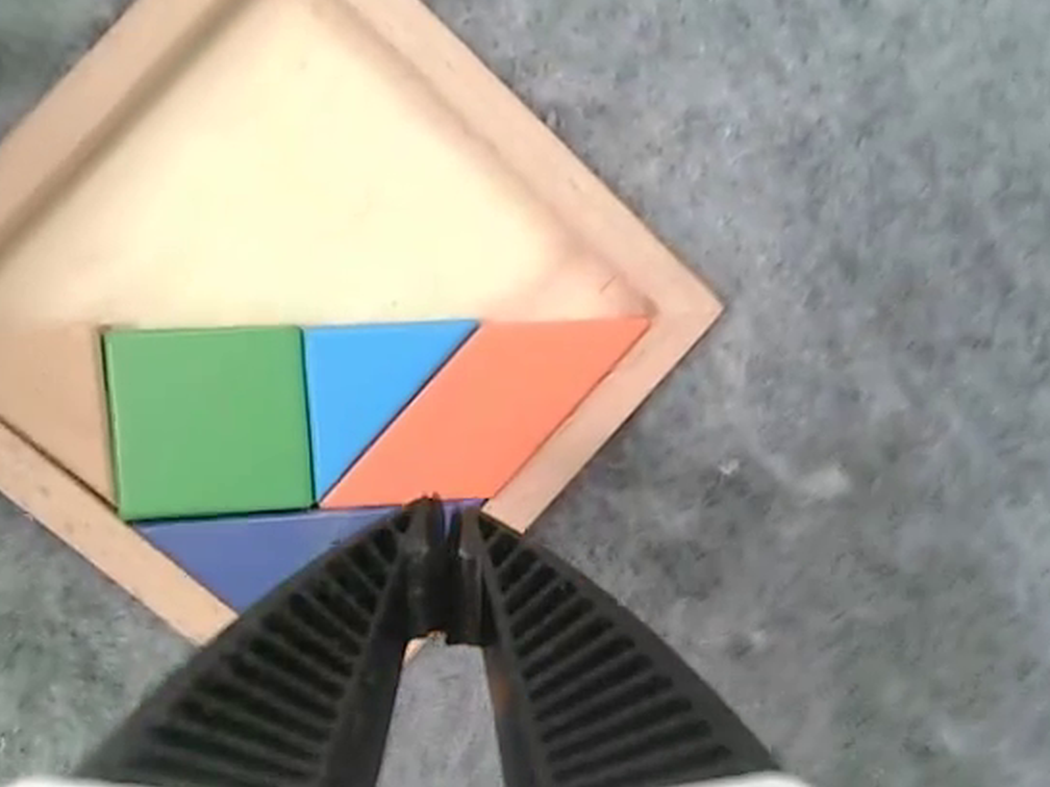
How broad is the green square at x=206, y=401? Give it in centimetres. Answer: 3.6 centimetres
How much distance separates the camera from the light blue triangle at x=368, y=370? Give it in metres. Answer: 0.174 metres
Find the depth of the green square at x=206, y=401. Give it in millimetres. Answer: 170 millimetres
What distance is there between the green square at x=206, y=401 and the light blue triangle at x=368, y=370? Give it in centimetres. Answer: 3.2 centimetres
